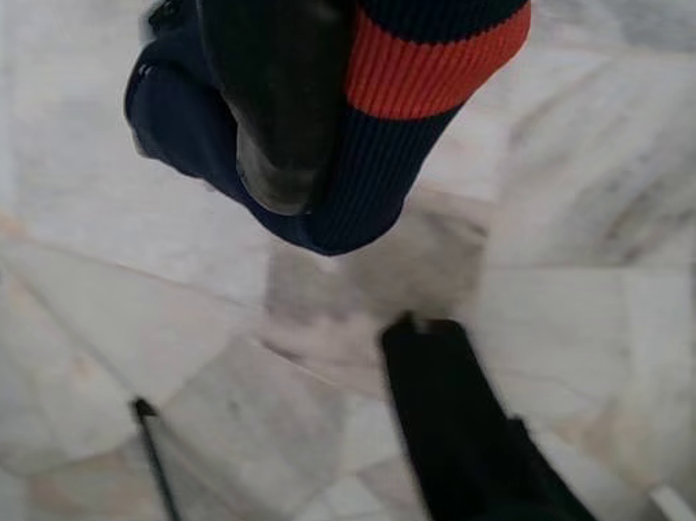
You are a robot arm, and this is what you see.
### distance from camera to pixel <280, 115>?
65 mm.

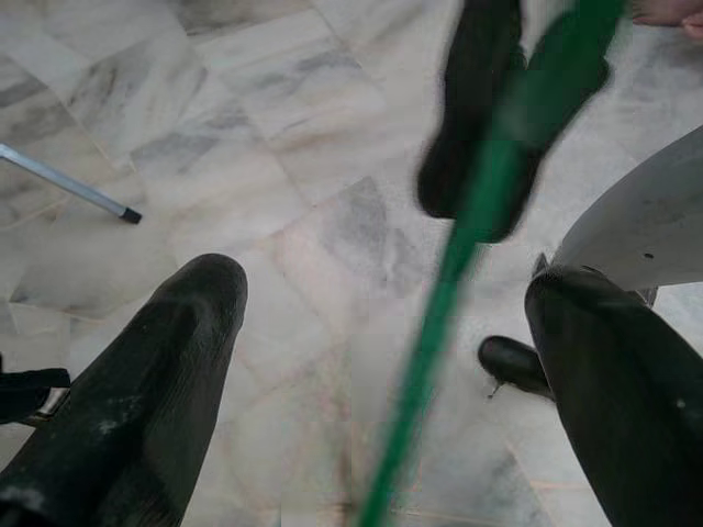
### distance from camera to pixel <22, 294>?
850 mm.

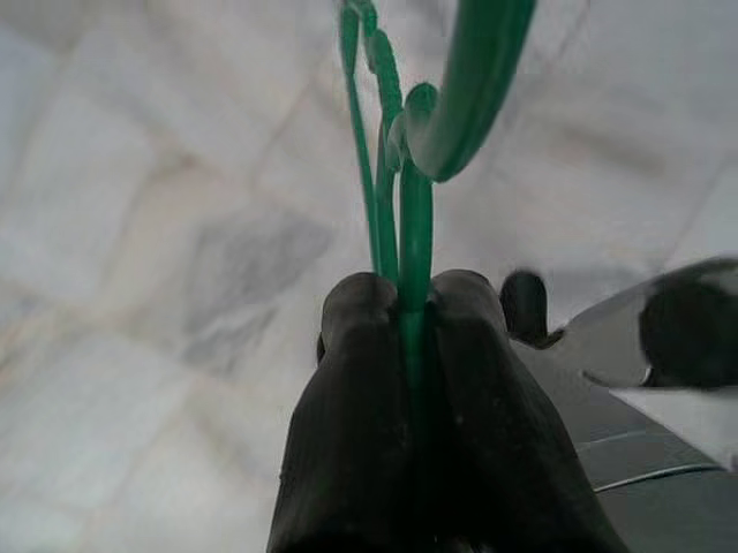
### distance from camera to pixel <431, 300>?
86 mm.

